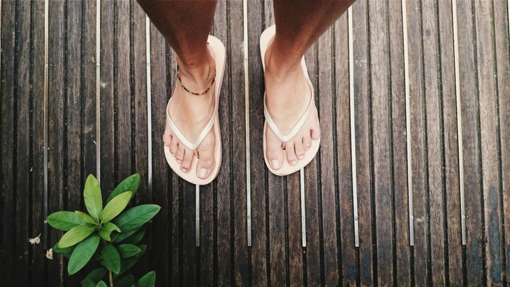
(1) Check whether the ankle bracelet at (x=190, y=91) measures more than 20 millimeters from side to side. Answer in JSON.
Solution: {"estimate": true}
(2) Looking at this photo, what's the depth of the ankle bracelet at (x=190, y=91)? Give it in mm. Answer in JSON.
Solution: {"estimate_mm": 705}
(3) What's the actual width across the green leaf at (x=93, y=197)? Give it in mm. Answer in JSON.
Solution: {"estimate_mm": 27}
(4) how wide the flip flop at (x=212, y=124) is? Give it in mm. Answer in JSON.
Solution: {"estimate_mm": 98}
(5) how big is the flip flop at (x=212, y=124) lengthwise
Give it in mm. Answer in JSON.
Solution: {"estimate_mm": 260}
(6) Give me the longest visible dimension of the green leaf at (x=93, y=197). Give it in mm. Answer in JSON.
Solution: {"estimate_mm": 74}
